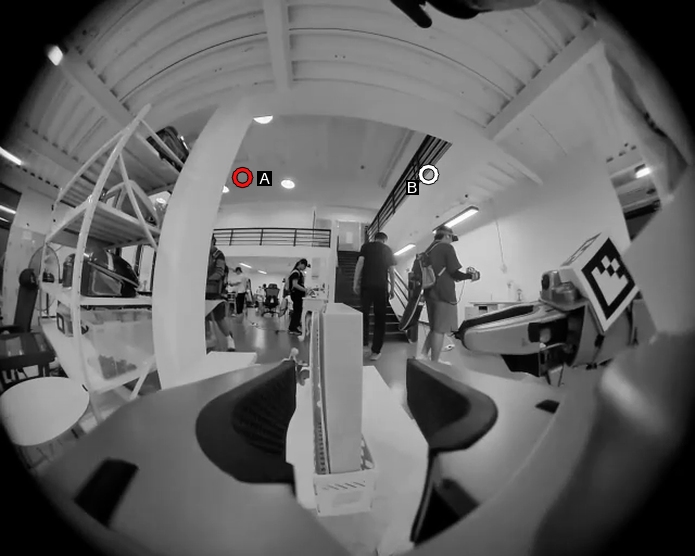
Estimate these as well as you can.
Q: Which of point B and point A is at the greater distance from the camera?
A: point A
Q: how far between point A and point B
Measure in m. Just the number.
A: 6.65
